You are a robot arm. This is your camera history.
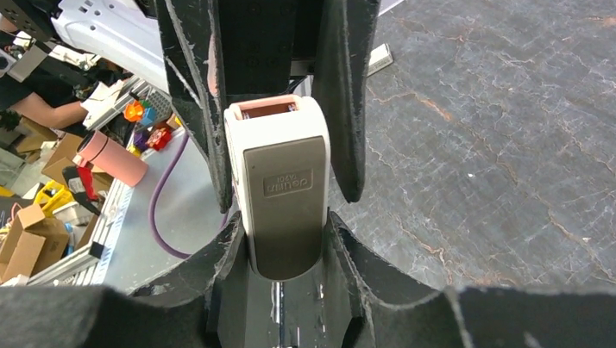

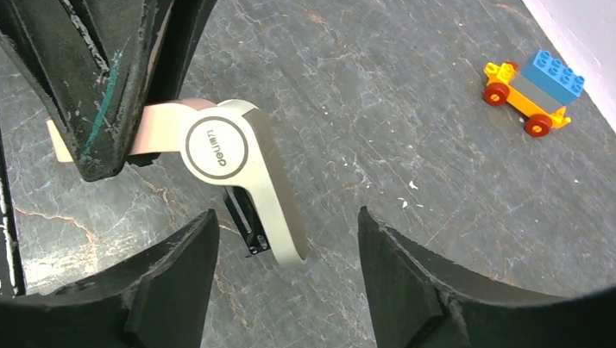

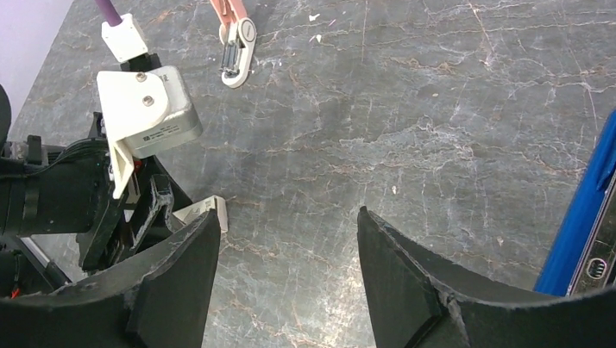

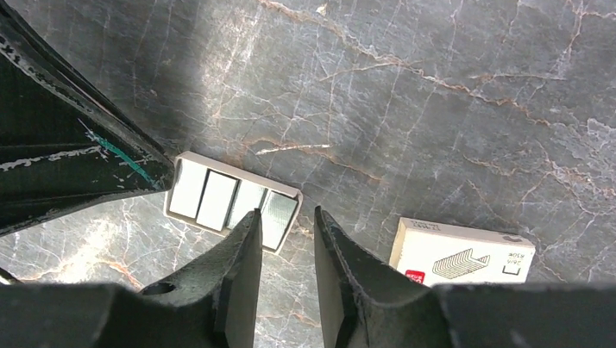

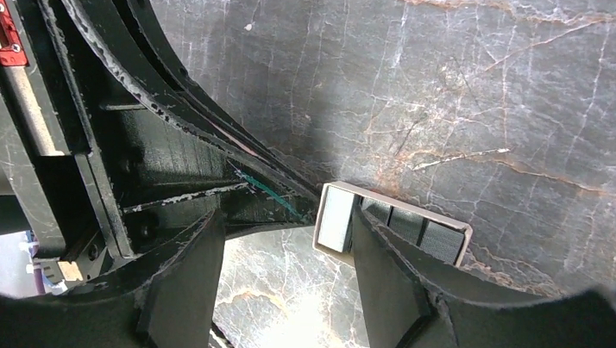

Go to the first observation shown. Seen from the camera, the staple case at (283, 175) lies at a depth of 10.9 centimetres.
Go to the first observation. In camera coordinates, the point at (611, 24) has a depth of 36.4 centimetres.
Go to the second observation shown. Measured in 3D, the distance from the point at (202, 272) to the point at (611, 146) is 59.8 centimetres.
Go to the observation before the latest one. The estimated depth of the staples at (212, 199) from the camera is 17.0 centimetres.
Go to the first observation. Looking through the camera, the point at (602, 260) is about 26.5 centimetres away.
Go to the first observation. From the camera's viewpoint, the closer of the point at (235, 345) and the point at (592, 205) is the point at (235, 345).
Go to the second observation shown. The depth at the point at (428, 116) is 44.0 centimetres.
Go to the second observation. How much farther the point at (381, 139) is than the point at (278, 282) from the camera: 9.2 centimetres.
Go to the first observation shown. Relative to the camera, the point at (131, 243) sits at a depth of 67.6 centimetres.
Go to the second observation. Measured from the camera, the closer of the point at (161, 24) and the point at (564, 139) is the point at (161, 24).
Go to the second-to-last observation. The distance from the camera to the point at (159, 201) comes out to 17.9 centimetres.
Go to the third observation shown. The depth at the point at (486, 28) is 26.6 centimetres.
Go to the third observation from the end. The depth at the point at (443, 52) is 27.6 centimetres.
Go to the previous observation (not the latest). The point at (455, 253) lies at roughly 15.9 centimetres from the camera.
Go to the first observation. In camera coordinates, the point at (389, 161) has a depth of 42.8 centimetres.
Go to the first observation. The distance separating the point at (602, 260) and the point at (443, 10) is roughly 38.8 centimetres.
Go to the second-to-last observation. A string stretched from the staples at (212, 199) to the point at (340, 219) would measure 6.0 centimetres.
